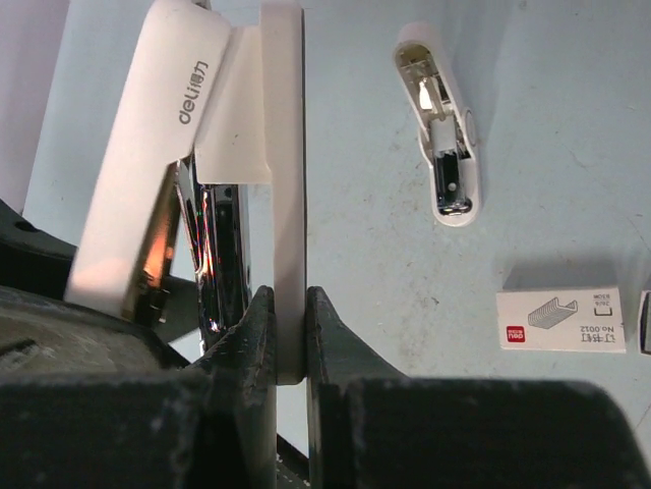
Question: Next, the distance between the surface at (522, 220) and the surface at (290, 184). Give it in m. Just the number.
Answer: 0.183

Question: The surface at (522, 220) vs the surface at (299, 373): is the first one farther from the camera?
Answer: Yes

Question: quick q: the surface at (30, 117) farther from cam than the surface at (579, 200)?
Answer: Yes

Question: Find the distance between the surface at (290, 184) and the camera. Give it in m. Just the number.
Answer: 0.109

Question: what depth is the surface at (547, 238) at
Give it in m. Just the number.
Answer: 0.243

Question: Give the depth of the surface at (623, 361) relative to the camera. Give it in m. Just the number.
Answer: 0.223

